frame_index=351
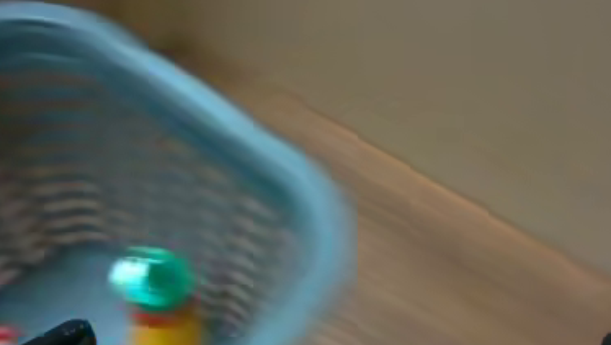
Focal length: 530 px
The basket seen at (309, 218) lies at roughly 30.2 cm from the camera.
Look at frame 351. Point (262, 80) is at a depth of 78.2 cm.
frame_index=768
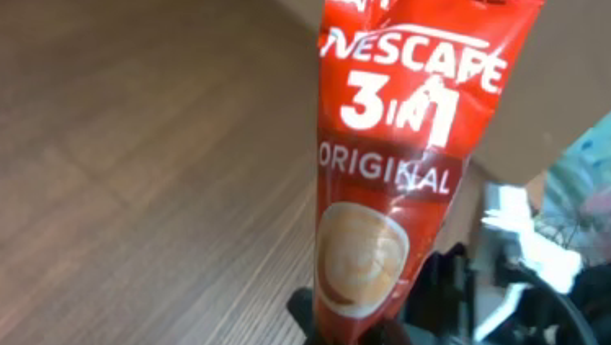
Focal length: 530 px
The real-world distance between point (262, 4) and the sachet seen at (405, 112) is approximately 78.6 cm.
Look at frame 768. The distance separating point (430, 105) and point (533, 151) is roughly 81.4 cm.
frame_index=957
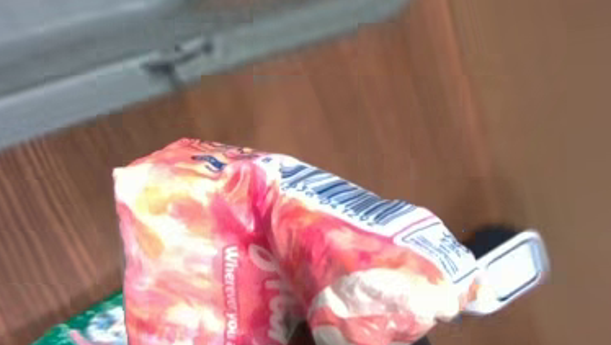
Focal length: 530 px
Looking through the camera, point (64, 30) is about 43.9 cm away.
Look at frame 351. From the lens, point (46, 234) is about 50.2 cm away.
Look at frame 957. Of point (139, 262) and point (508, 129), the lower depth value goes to point (139, 262).
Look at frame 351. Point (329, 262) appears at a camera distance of 28.2 cm.
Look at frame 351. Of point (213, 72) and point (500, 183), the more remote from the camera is point (213, 72).
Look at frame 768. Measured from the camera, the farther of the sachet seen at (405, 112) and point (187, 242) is point (187, 242).
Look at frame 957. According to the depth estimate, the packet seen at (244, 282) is 9.6 cm from the camera.
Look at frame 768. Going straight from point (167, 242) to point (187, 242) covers 1.8 cm.
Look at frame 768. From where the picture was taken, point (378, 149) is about 8.0 cm away.
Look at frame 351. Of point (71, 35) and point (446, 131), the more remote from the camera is point (446, 131).
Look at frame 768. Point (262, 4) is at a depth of 82.0 cm.
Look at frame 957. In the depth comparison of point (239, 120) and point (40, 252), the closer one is point (40, 252).
